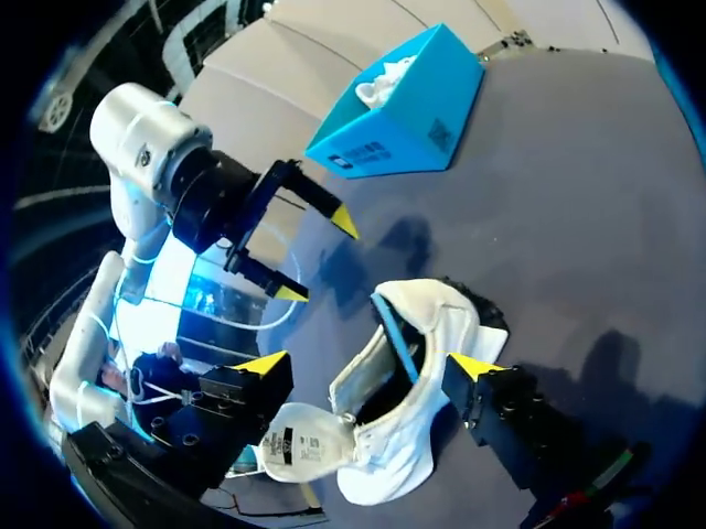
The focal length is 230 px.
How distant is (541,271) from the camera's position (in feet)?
0.583

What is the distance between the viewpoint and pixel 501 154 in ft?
0.805

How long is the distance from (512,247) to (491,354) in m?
0.111

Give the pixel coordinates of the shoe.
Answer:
[385, 474]

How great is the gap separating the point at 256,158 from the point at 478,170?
162.3 centimetres

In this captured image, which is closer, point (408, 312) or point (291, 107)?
point (408, 312)

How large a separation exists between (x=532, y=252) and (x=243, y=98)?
1.846 metres

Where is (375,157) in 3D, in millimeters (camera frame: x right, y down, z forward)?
(12, -205, 382)

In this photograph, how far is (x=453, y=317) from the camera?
15.6cm

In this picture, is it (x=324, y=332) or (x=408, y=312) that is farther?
(x=324, y=332)

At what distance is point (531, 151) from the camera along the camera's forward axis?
20.9cm

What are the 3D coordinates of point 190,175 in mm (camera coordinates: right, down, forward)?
(-153, -81, 142)

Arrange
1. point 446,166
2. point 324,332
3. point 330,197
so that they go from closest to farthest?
point 330,197 → point 446,166 → point 324,332

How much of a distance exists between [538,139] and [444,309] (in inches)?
10.20

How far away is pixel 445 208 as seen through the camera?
301 millimetres

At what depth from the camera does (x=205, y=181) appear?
0.450 ft

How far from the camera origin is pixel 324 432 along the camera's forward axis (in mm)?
165

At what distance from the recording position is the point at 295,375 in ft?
1.572
